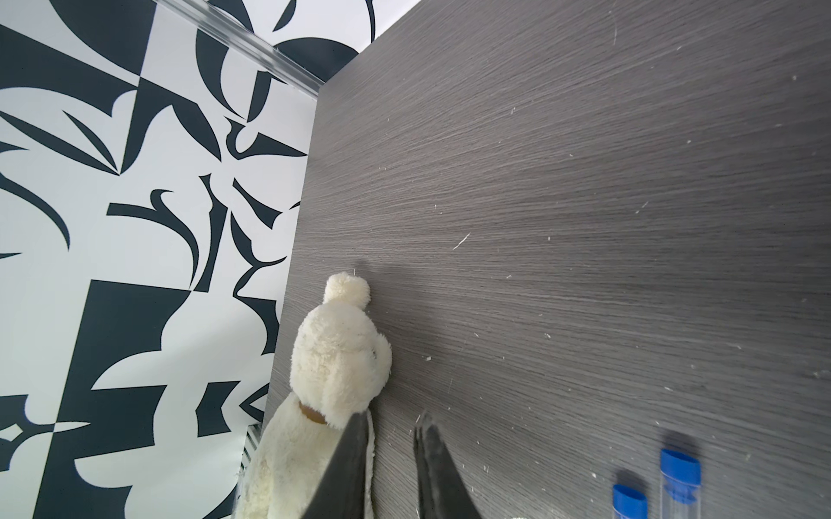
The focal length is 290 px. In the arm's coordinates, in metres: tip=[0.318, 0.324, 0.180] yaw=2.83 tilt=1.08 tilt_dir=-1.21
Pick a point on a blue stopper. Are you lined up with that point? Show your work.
Blue stopper: pixel (627, 500)
Where the gripper would land if it went straight down: (585, 393)
Error right in the picture ≈ 0.016 m
Error up in the picture ≈ -0.049 m
Picture right, in the arm's axes = (cos(yaw), sin(yaw)) = (cos(2.83), sin(2.83)) = (-0.952, 0.307)
Picture up, in the arm's axes = (-sin(yaw), cos(yaw)) = (-0.307, -0.952)
Move = error right · picture right + error up · picture up = 0.016 · (-0.952, 0.307) + (-0.049) · (-0.307, -0.952) = (0.000, 0.052) m
Target = tip + move = (0.318, 0.324) + (0.000, 0.052) = (0.318, 0.376) m
Length of the move = √(0.000² + 0.052²) = 0.052 m
Lined up (within 0.02 m)? 0.052 ≥ 0.02, so no
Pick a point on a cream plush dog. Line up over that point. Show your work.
Cream plush dog: pixel (342, 355)
Where the gripper would land if it went straight down: (585, 393)
Error right in the picture ≈ -0.169 m
Error up in the picture ≈ 0.022 m
Picture right, in the arm's axes = (cos(yaw), sin(yaw)) = (cos(2.83), sin(2.83)) = (-0.952, 0.307)
Picture up, in the arm's axes = (-sin(yaw), cos(yaw)) = (-0.307, -0.952)
Move = error right · picture right + error up · picture up = -0.169 · (-0.952, 0.307) + 0.022 · (-0.307, -0.952) = (0.154, -0.073) m
Target = tip + move = (0.318, 0.324) + (0.154, -0.073) = (0.472, 0.251) m
Length of the move = √(0.154² + (-0.073)²) = 0.170 m
Lined up before moving (within 0.02 m)? 0.170 ≥ 0.02, so no
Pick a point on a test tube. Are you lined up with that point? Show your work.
Test tube: pixel (679, 466)
Where the gripper would land if it went straight down: (585, 393)
Error right in the picture ≈ 0.042 m
Error up in the picture ≈ -0.029 m
Picture right, in the arm's axes = (cos(yaw), sin(yaw)) = (cos(2.83), sin(2.83)) = (-0.952, 0.307)
Picture up, in the arm's axes = (-sin(yaw), cos(yaw)) = (-0.307, -0.952)
Move = error right · picture right + error up · picture up = 0.042 · (-0.952, 0.307) + (-0.029) · (-0.307, -0.952) = (-0.031, 0.041) m
Target = tip + move = (0.318, 0.324) + (-0.031, 0.041) = (0.287, 0.365) m
Length of the move = √((-0.031)² + 0.041²) = 0.051 m
Lined up (within 0.02 m)? 0.051 ≥ 0.02, so no
